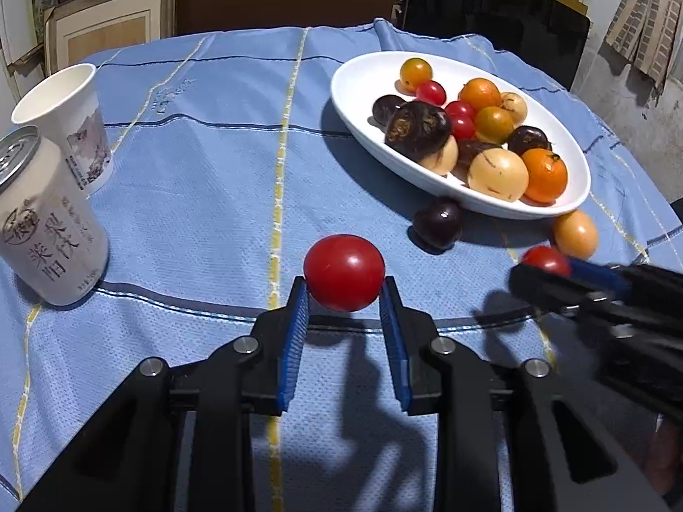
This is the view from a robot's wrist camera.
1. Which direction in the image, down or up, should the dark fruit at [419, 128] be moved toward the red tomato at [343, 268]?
down
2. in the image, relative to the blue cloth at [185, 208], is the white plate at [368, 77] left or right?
right
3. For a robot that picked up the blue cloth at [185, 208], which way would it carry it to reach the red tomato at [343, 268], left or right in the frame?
right
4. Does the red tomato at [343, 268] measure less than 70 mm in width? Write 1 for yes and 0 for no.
1
